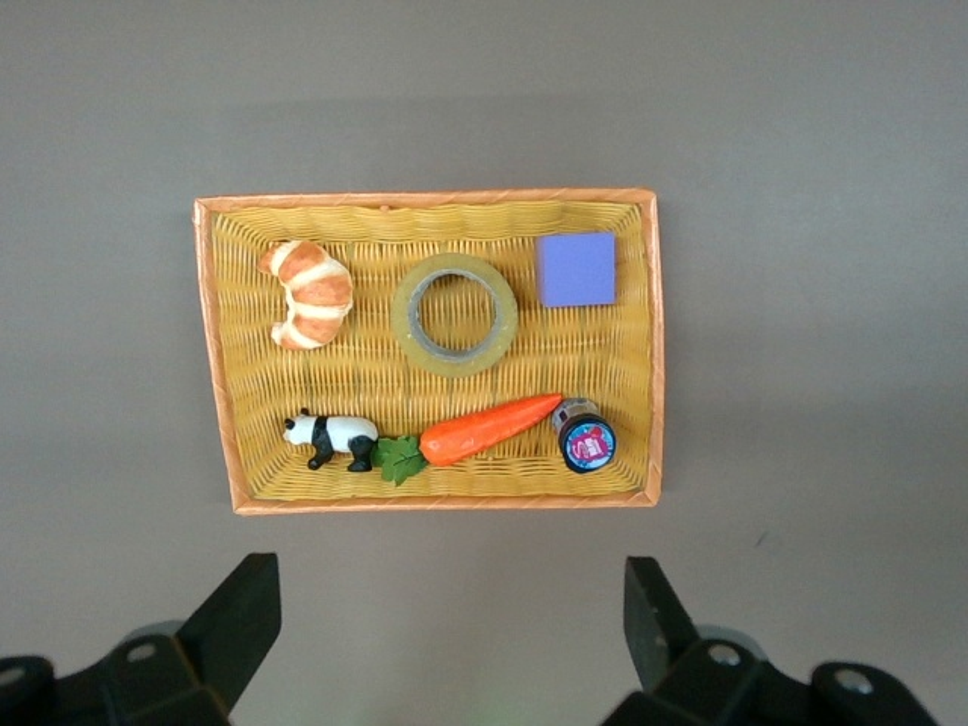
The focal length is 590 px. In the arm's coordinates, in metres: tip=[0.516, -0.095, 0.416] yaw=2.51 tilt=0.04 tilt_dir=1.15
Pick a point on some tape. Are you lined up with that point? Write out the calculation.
Tape: at (456, 363)
Going straight down, the gripper lands at: (474, 377)
Offset right in the picture ~ -0.016 m
Offset up in the picture ~ 0.020 m
Picture right, in the arm's axes = (cos(yaw), sin(yaw)) = (cos(2.51), sin(2.51)) = (-0.807, 0.590)
Picture up, in the arm's axes = (-sin(yaw), cos(yaw)) = (-0.590, -0.807)
Move = offset right * picture right + offset up * picture up = -0.016 * (-0.807, 0.590) + 0.020 * (-0.590, -0.807) = (0.001, -0.026) m
Target = tip + move = (0.516, -0.095) + (0.001, -0.026) = (0.517, -0.121) m
Length of the move = sqrt(0.001**2 + (-0.026)**2) = 0.026 m
Lined up (within 0.02 m)? 0.026 >= 0.02, so no
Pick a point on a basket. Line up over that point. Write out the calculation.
Basket: at (599, 354)
Going straight down, the gripper lands at: (474, 377)
Offset right in the picture ~ 0.123 m
Offset up in the picture ~ 0.020 m
Picture right, in the arm's axes = (cos(yaw), sin(yaw)) = (cos(2.51), sin(2.51)) = (-0.807, 0.590)
Picture up, in the arm's axes = (-sin(yaw), cos(yaw)) = (-0.590, -0.807)
Move = offset right * picture right + offset up * picture up = 0.123 * (-0.807, 0.590) + 0.020 * (-0.590, -0.807) = (-0.111, 0.056) m
Target = tip + move = (0.516, -0.095) + (-0.111, 0.056) = (0.405, -0.039) m
Length of the move = sqrt((-0.111)**2 + 0.056**2) = 0.124 m
Already lined up (within 0.02 m)? 0.124 >= 0.02, so no
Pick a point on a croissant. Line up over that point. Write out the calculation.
Croissant: at (318, 283)
Going straight down, the gripper lands at: (474, 377)
Offset right in the picture ~ -0.134 m
Offset up in the picture ~ 0.094 m
Picture right, in the arm's axes = (cos(yaw), sin(yaw)) = (cos(2.51), sin(2.51)) = (-0.807, 0.590)
Picture up, in the arm's axes = (-sin(yaw), cos(yaw)) = (-0.590, -0.807)
Move = offset right * picture right + offset up * picture up = -0.134 * (-0.807, 0.590) + 0.094 * (-0.590, -0.807) = (0.053, -0.155) m
Target = tip + move = (0.516, -0.095) + (0.053, -0.155) = (0.569, -0.250) m
Length of the move = sqrt(0.053**2 + (-0.155)**2) = 0.164 m
Already lined up (within 0.02 m)? 0.164 >= 0.02, so no
